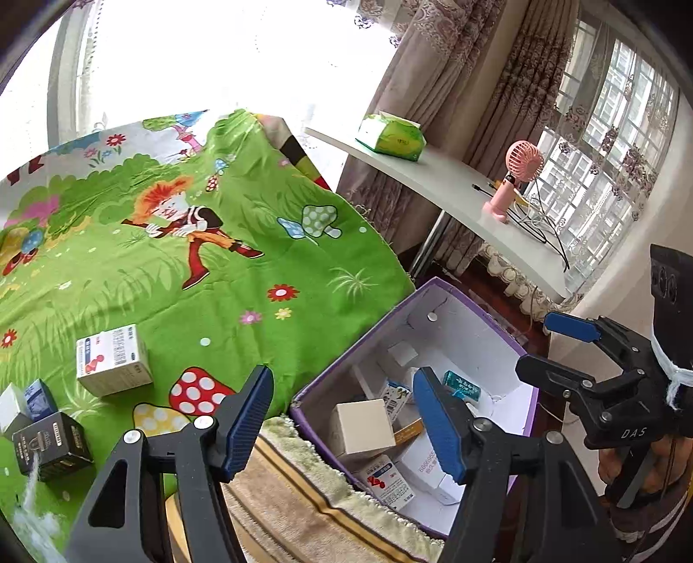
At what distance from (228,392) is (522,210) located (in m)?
0.87

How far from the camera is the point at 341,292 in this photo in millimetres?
322

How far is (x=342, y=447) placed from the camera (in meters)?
0.22

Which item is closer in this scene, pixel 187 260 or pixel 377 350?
pixel 187 260

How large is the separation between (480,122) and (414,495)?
1.48m

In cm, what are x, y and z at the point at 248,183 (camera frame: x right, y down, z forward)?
(-14.5, -18.0, 36.9)

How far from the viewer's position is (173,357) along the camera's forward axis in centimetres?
21.4

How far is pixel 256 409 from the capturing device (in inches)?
3.56

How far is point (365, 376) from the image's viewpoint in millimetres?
310

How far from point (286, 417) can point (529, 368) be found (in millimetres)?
194

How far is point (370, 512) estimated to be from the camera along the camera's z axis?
135 millimetres

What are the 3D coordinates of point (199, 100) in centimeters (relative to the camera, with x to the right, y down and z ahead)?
(-33.5, -47.1, 43.2)

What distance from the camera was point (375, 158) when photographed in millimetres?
483

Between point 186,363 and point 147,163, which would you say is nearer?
point 186,363

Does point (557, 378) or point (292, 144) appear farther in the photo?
point (292, 144)

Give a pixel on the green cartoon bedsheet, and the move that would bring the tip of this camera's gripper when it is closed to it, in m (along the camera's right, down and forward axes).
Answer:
(182, 277), offset (-0.189, -0.061, 0.146)

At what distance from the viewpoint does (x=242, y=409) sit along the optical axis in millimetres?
83

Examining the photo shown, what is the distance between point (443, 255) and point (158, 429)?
155.5cm
